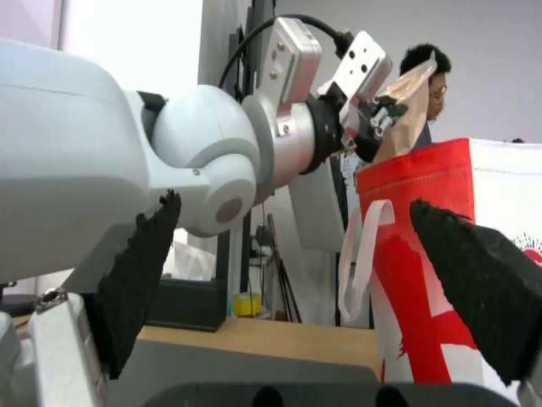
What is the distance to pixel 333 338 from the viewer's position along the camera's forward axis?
0.75m

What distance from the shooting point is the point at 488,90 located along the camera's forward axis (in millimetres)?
2785

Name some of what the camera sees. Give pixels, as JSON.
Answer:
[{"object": "paper bag", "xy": [403, 108]}]

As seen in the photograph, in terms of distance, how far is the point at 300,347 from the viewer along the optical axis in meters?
0.66

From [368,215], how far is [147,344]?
1.614 feet

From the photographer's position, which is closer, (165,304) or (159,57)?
(165,304)

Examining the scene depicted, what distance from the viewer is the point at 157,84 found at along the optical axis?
946 millimetres

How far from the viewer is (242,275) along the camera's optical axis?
60.60 inches

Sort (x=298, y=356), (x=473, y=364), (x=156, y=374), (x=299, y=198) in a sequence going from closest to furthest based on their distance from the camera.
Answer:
(x=473, y=364) < (x=156, y=374) < (x=298, y=356) < (x=299, y=198)

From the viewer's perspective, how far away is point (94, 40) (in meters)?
0.98

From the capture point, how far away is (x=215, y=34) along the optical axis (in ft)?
3.52

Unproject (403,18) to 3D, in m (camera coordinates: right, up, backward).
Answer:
(1.460, 1.532, -2.996)

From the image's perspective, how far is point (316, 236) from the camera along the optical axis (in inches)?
83.35

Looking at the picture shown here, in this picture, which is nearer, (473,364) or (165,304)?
(473,364)

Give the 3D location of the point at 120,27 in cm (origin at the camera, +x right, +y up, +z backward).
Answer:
(-53.6, 47.3, -97.1)

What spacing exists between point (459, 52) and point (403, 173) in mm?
3393

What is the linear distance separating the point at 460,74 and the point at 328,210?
2.12m

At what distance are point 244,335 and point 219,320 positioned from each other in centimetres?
9.0
